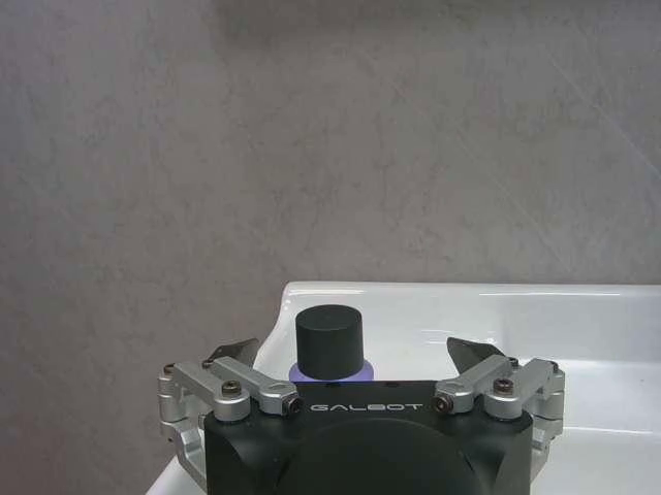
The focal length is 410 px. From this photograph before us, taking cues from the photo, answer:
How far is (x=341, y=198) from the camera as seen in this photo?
409mm

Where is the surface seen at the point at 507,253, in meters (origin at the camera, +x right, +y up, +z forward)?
(0.170, 0.000, 0.392)

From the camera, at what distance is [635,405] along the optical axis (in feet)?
1.032

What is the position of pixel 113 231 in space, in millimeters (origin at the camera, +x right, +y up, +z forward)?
(-255, 25, 466)

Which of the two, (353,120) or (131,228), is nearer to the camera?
(353,120)

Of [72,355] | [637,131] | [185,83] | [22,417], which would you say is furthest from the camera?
[22,417]

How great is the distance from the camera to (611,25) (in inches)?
13.11

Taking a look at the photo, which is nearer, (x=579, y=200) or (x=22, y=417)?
(x=579, y=200)

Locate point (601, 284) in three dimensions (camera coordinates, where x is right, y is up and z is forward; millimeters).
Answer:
(257, -29, 383)

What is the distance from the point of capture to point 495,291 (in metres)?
0.385

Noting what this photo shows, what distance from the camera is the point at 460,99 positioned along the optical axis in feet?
1.204

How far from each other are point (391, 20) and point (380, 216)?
0.586ft

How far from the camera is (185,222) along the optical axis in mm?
447

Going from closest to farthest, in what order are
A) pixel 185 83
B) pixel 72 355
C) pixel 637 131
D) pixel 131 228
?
pixel 637 131 → pixel 185 83 → pixel 131 228 → pixel 72 355

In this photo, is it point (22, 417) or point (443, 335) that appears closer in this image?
point (443, 335)

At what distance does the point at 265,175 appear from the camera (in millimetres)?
417

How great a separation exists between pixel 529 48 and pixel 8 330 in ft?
2.248

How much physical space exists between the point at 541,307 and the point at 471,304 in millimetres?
63

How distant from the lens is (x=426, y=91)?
37.1cm

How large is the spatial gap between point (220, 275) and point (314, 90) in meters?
0.222

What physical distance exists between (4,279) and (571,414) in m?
0.641

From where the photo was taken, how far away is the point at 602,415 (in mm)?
307

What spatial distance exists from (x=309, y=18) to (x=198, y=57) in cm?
11.7
